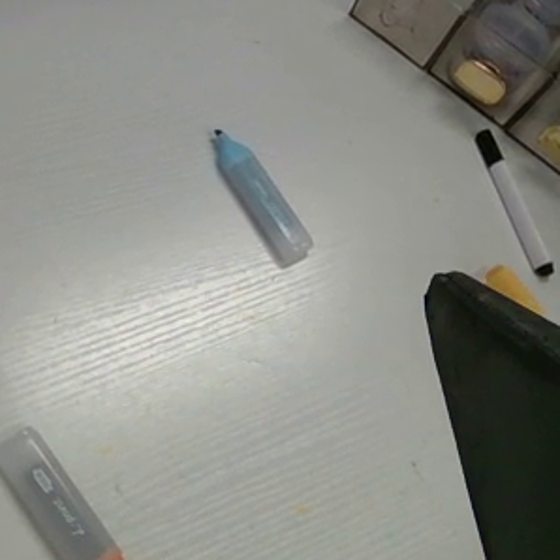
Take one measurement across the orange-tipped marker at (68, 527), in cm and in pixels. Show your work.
True size ≈ 2.5 cm
Endpoints: (46, 543), (92, 511)
Apparent size = √((92 − 46)² + (543 − 511)²) = 56 px
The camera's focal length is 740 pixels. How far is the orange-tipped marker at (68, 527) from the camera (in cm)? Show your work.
Distance from the camera = focal length × true size / apparent size = 740 × 2.5 / 56 = 33.0 cm
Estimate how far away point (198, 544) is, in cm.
36.9
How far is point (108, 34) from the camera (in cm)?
52.2
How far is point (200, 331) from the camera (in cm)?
42.8
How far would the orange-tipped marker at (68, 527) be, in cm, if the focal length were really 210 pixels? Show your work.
Distance from the camera = focal length × true size / apparent size = 210 × 2.5 / 56 = 9.4 cm
